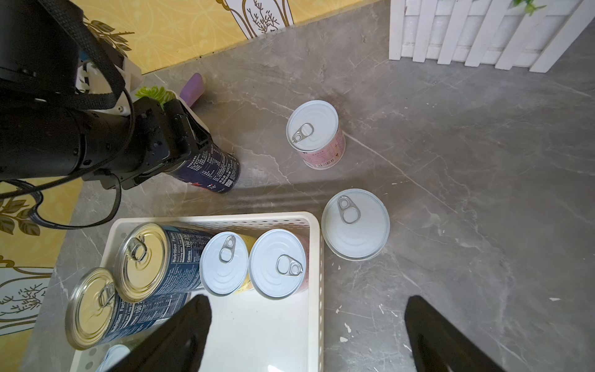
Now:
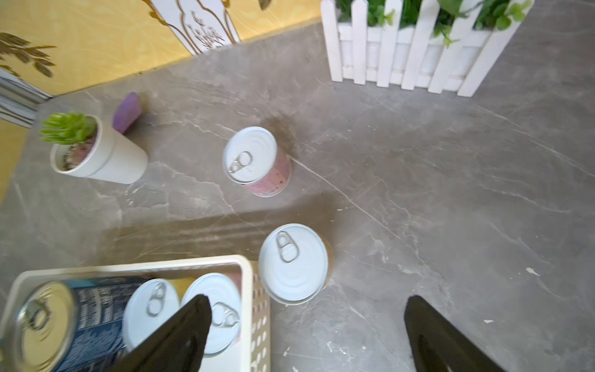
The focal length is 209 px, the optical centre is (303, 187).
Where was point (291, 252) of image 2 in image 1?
[352, 215]
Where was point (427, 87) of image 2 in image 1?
[494, 64]
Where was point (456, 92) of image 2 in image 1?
[529, 68]
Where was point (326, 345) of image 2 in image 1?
[378, 307]
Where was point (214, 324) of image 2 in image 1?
[279, 272]
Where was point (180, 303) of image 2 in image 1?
[249, 253]
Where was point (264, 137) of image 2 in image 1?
[326, 110]
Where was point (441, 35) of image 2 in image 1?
[523, 3]
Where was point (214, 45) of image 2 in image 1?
[269, 28]
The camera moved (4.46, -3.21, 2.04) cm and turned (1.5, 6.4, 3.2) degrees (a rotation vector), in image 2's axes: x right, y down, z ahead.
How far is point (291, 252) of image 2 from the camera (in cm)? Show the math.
Same point in image 1: (352, 215)
Lens distortion: small
With the camera's turn undone = (352, 215) rotated by (-1.5, -6.4, -3.2) degrees = (330, 218)
Disparity in x = 330 − 291 = 39 px
Pixels from centre = 330 − 303 = 27 px
Depth = (focal length × move right − pixels from centre × move ahead) / disparity = (209 × 4.46 − 27 × 2.04) / 39 = (932.14 − 55.08) / 39 = 877.06 / 39 = 22.5 cm
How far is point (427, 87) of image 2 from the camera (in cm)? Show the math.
Same point in image 1: (494, 64)
Lens distortion: small, but non-square pixels can throw off triangulation
Depth ≈ 30.9 cm
